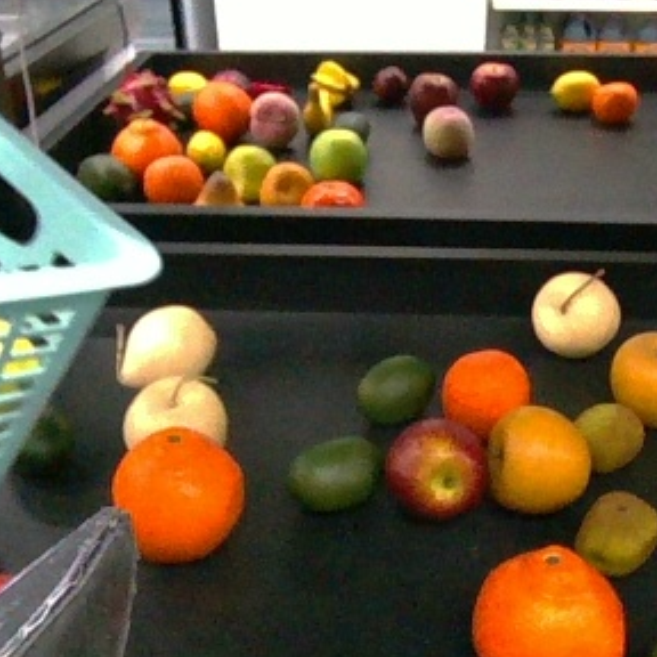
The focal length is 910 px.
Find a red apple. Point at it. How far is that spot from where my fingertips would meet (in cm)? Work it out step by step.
Where the fingertips would meet: pixel (496, 546), depth ≈ 10.0 cm
Red apple: pixel (436, 473), depth ≈ 68.8 cm
Forward = object depth - fingertip depth = 68.8 - 10.0 = 58.8 cm
Right of the fingertips ≈ 0.1 cm
Down from the fingertips ≈ 7.7 cm
Total distance = sqrt(forward^2 + right^2 + down^2) = sqrt(58.8^2 + 0.1^2 + 7.7^2) = 59.3 cm
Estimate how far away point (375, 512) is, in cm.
72.4
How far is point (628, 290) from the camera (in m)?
0.97
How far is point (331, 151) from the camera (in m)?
1.26
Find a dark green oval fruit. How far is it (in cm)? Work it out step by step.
Position in the image: (336, 473)
Edge pixels: (287, 482), (382, 467)
Size in pixels = sqrt((382 - 287)^2 + (482 - 467)^2) = 96 px
Physical size ≈ 7.6 cm
Depth = focal length * physical size / size in pixels = 910 * 7.6 / 96 = 72.0 cm
